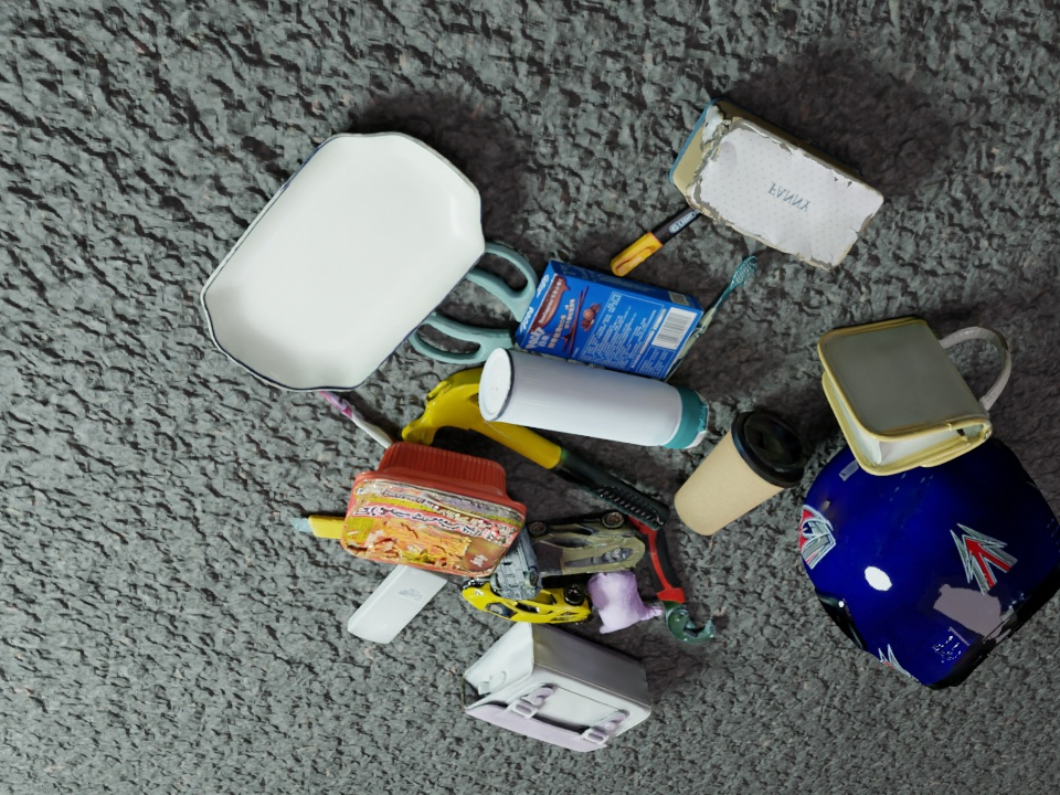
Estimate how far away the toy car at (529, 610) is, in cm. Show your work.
Edges: (465, 601), (590, 604)
Physical size across the view ~ 14.3 cm
Size in pixels = sqrt((590 - 465)**2 + (604 - 601)**2) = 125 px
Focal length ~ 1010 px
Distance from the camera = focal length * physical size / size in pixels = 1010 * 14.3 / 125 = 115.5 cm
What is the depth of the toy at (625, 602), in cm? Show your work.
Edges: (599, 628), (663, 610)
Physical size across the view ~ 7.9 cm
Size in pixels = sqrt((663 - 599)**2 + (628 - 610)**2) = 66 px
Distance from the camera = focal length * physical size / size in pixels = 1010 * 7.9 / 66 = 120.9 cm
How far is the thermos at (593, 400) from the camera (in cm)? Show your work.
Edges: (479, 381), (708, 420)
Physical size across the view ~ 22.0 cm
Size in pixels = sqrt((708 - 479)**2 + (420 - 381)**2) = 232 px
Distance from the camera = focal length * physical size / size in pixels = 1010 * 22.0 / 232 = 95.8 cm
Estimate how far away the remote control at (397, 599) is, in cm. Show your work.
Edges: (424, 570), (360, 638)
Physical size across the view ~ 10.7 cm
Size in pixels = sqrt((424 - 360)**2 + (638 - 570)**2) = 93 px
Distance from the camera = focal length * physical size / size in pixels = 1010 * 10.7 / 93 = 116.2 cm
